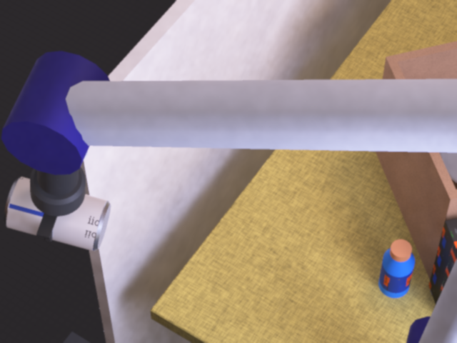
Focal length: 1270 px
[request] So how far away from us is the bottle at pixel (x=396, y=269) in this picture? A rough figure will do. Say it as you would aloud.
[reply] One hundred eighty-two centimetres.
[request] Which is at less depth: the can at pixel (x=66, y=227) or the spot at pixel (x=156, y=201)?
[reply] The can at pixel (x=66, y=227).
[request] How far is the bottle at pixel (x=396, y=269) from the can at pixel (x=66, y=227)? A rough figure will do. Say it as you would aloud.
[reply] Fifty-one centimetres.
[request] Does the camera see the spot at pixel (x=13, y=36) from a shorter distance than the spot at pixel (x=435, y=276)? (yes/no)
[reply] No.
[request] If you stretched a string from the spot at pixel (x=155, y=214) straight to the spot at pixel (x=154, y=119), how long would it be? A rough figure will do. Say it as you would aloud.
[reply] Sixty-two centimetres.
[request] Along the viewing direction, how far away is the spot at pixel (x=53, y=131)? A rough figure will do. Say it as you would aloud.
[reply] One hundred thirty-three centimetres.
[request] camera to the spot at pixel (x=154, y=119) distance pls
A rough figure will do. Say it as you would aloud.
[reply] One hundred thirty-one centimetres.
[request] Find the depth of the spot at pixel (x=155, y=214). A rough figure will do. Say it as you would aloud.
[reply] One hundred ninety-two centimetres.
